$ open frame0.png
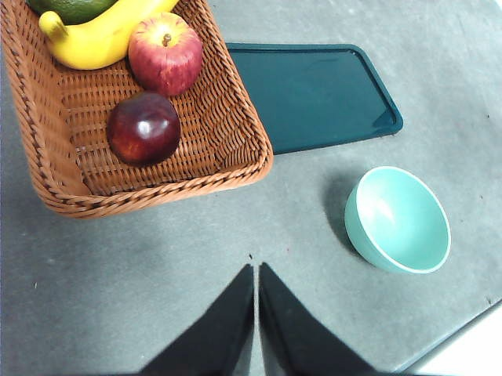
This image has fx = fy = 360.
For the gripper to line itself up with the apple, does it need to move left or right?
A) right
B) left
B
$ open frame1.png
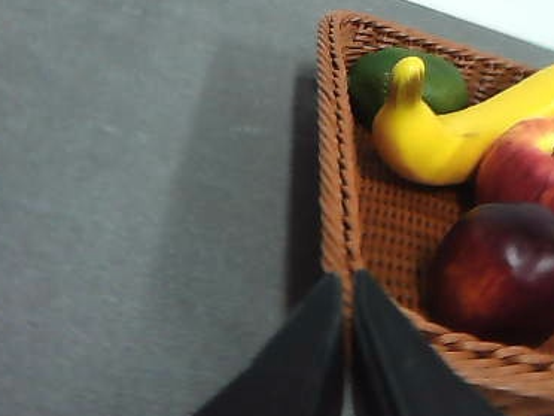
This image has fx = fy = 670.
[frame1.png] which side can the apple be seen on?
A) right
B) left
A
